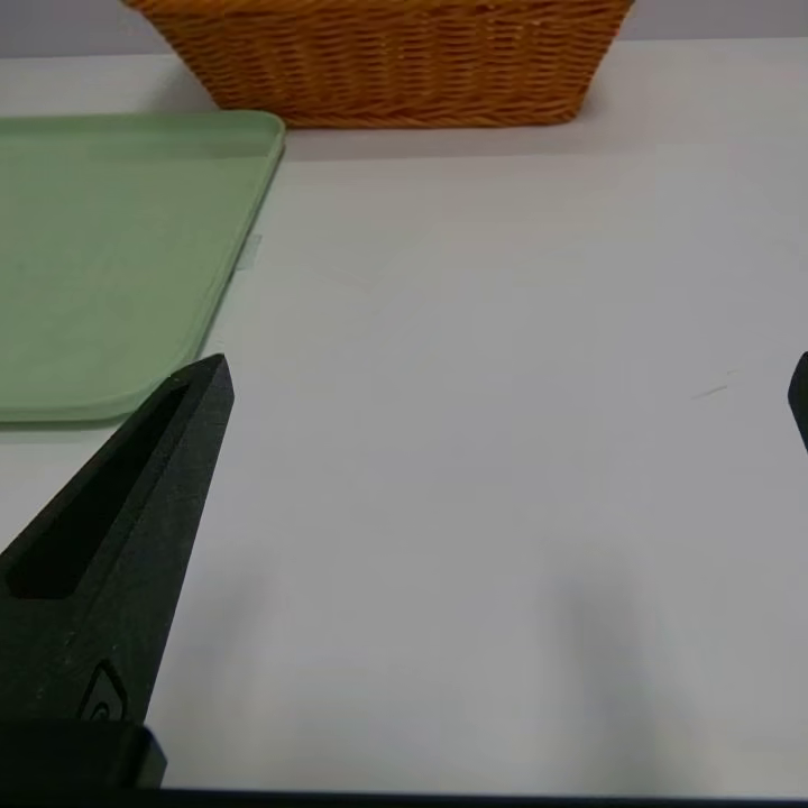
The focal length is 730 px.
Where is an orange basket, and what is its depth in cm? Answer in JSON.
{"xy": [332, 63], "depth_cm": 41.0}
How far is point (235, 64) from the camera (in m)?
0.413
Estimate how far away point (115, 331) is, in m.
0.302
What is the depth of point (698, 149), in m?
0.412
